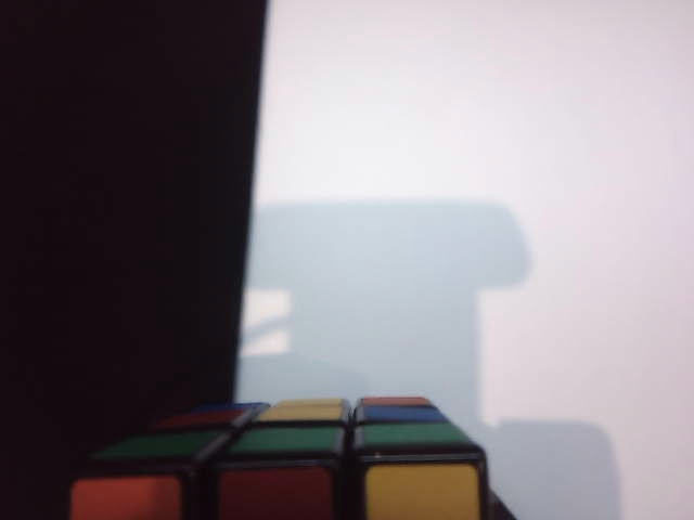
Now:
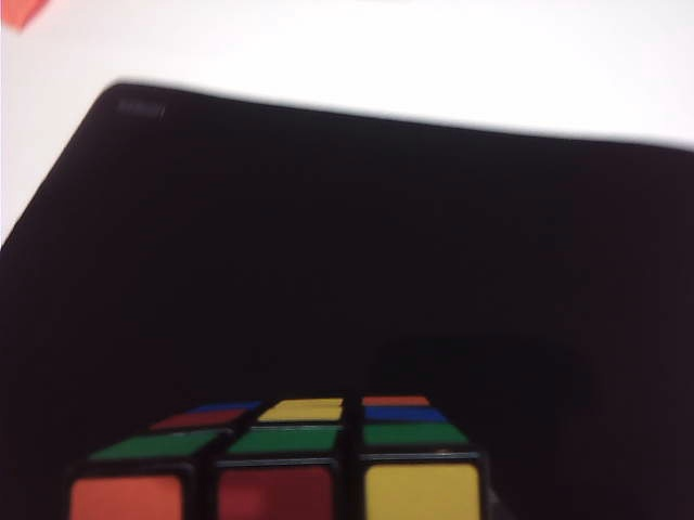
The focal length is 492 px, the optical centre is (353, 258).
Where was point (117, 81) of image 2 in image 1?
out of view
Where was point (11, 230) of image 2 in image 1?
out of view
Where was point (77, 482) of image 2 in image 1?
on the gripper
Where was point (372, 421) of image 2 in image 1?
on the gripper
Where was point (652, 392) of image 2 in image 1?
[166, 104]
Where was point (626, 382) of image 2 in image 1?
[137, 99]
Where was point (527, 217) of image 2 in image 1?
out of view
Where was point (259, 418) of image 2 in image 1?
on the gripper
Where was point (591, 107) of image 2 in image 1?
out of view
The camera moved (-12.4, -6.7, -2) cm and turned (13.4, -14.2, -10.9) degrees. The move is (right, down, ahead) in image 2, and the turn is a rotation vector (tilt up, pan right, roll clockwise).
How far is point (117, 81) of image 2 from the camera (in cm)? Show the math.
In image 1: out of view, so can't triangulate
Estimated depth: about 33.9 cm
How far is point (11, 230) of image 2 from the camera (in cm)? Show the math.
In image 1: out of view, so can't triangulate
Estimated depth: about 29.8 cm
